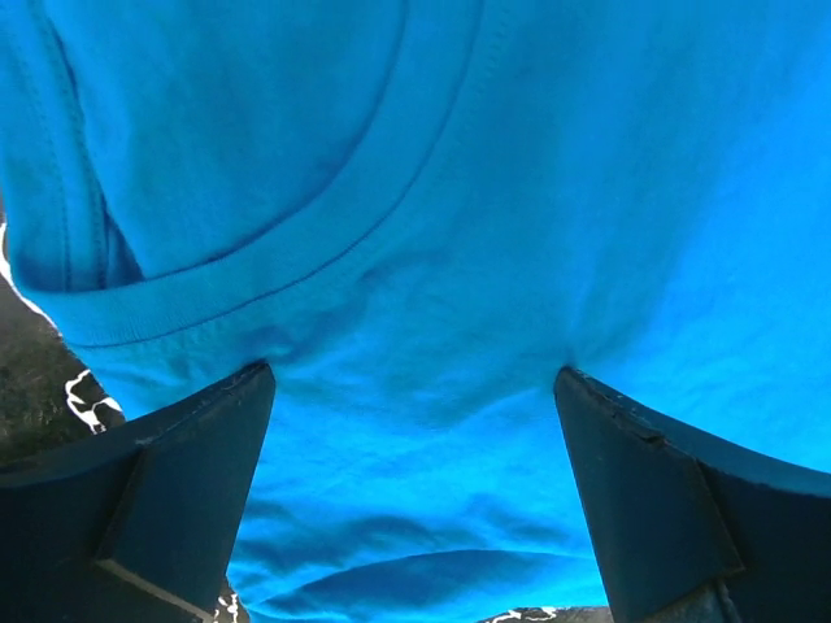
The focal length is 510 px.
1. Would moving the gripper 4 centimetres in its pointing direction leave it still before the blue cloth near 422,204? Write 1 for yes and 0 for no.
0
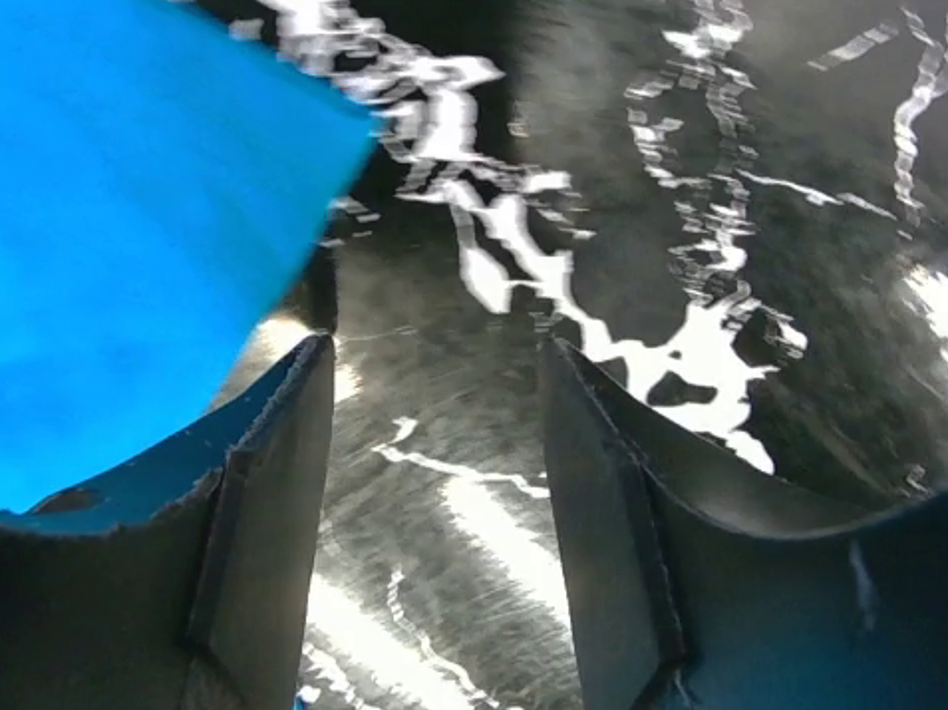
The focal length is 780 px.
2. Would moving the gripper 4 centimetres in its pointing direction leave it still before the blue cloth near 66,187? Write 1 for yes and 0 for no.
0
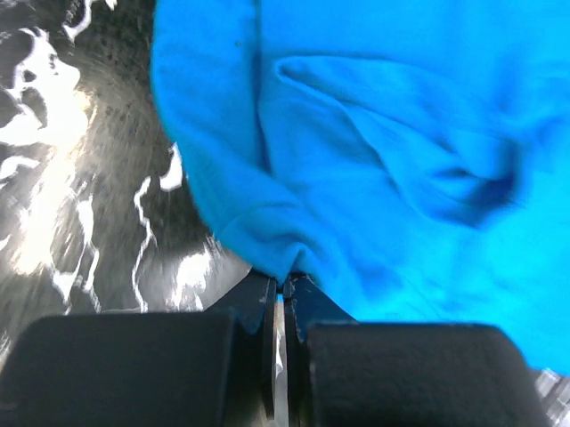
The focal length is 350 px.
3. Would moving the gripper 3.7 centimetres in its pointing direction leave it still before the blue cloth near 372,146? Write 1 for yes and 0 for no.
1
